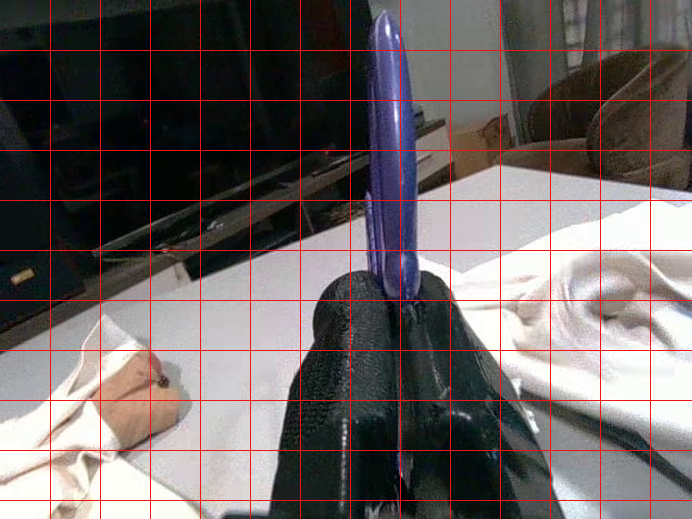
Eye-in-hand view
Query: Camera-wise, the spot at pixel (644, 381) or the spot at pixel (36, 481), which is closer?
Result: spot at pixel (644, 381)
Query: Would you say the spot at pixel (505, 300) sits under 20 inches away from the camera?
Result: yes
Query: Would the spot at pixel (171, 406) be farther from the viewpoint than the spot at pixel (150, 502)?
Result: yes
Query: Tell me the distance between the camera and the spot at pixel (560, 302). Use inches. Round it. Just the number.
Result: 11
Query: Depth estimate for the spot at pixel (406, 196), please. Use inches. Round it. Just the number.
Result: 3
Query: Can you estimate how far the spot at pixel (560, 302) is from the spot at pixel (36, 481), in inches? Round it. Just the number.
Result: 15
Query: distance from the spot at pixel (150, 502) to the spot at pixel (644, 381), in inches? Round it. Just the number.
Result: 12
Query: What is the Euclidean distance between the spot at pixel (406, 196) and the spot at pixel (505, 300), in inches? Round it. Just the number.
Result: 12
